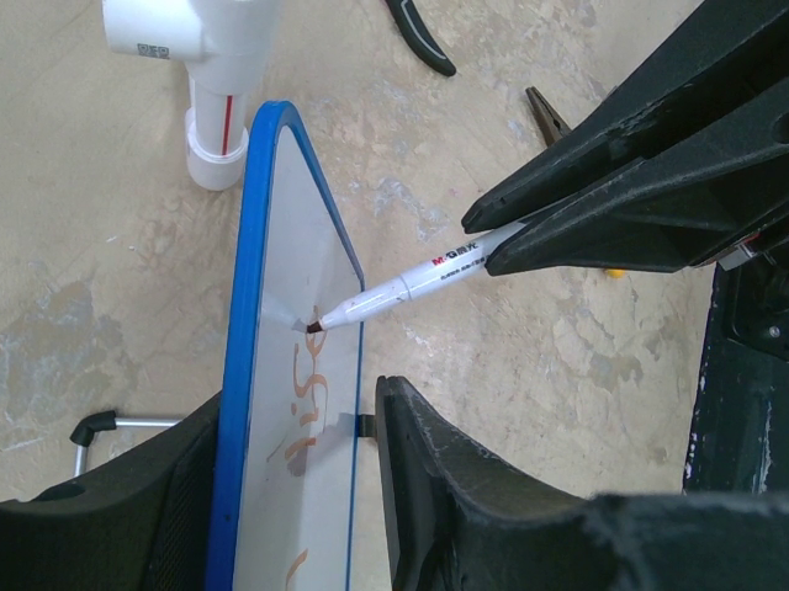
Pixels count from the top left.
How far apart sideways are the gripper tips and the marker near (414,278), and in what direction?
2.8 centimetres right

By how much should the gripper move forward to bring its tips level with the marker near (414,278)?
3.3 centimetres

